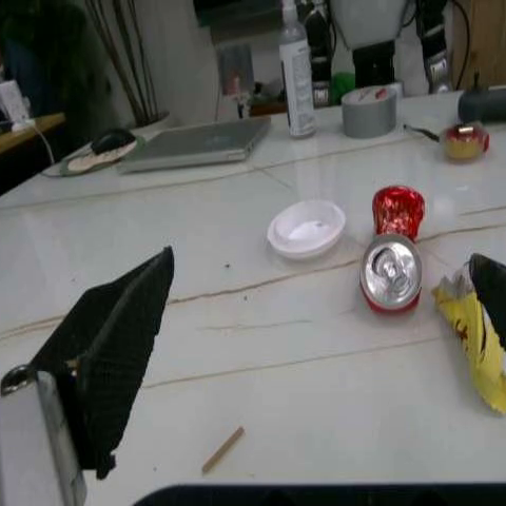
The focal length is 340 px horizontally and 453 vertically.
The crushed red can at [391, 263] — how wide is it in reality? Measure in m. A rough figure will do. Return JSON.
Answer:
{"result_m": 0.04}
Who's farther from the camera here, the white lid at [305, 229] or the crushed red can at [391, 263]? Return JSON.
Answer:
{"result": "white lid"}
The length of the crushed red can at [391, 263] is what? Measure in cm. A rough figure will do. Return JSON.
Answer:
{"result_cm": 12}
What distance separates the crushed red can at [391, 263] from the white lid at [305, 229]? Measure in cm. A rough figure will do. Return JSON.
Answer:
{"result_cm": 15}
